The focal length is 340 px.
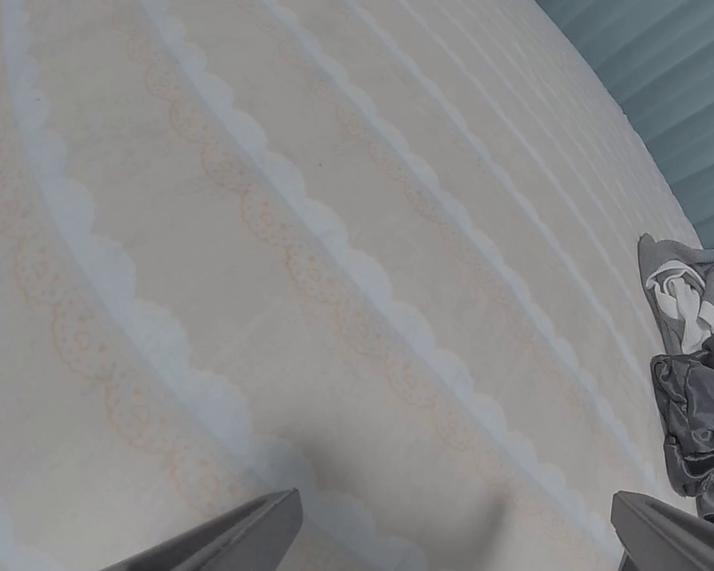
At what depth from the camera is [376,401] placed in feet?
0.41

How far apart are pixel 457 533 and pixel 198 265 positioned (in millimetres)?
143

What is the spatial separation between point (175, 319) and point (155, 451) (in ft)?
0.13

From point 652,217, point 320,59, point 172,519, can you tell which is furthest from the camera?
point 652,217

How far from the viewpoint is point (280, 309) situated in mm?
125

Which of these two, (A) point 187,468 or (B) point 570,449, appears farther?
(B) point 570,449

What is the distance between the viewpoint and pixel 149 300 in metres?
0.11

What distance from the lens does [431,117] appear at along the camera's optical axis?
0.718ft

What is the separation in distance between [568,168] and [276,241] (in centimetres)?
32.5

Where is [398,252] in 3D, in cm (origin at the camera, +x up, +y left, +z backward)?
(1.6, -1.9, -15.9)

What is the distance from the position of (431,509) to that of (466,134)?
0.24 metres

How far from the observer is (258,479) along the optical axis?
0.321 feet

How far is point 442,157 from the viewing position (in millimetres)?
206

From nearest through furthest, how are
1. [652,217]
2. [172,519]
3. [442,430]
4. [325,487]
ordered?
[172,519], [325,487], [442,430], [652,217]

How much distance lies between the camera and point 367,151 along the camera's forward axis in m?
0.18

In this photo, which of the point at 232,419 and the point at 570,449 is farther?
the point at 570,449

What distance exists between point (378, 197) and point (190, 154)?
8.6 centimetres

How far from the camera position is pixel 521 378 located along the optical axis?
0.524 ft

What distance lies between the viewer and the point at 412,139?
0.20 m

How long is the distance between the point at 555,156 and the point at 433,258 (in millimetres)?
245

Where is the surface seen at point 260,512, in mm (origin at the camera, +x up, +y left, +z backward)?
(-54, 27, -74)

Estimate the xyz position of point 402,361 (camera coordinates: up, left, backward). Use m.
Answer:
(-0.031, -0.018, -0.136)

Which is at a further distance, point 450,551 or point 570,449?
point 570,449
